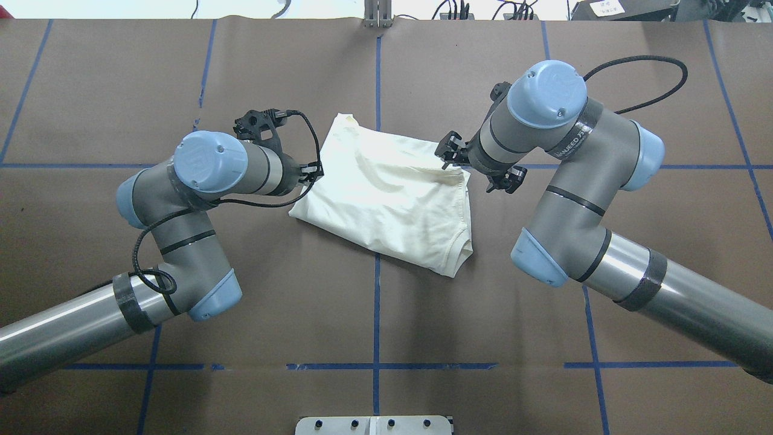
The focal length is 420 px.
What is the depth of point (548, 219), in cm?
51.4
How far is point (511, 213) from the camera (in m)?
0.861
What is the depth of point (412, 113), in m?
0.945
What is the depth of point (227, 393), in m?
0.737
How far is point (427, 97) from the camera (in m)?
0.968
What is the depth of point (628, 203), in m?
0.871
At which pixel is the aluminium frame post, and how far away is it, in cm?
(377, 14), 99.1 cm
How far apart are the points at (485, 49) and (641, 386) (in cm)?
78.4
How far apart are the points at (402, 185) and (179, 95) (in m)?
0.555
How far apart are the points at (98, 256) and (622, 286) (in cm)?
89.9
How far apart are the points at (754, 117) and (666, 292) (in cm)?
75.1
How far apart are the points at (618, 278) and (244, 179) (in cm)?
47.9
